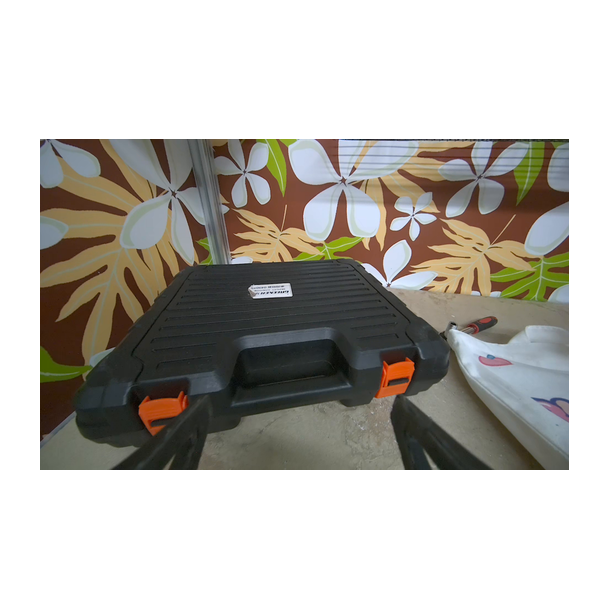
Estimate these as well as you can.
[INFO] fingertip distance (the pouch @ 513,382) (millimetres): 270
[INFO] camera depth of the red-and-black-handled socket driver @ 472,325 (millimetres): 330
